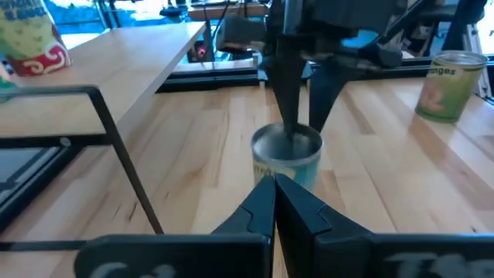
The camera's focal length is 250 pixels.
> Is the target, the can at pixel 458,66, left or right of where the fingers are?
Right
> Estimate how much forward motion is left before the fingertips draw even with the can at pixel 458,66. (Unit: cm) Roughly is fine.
28cm
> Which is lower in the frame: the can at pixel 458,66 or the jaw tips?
The jaw tips
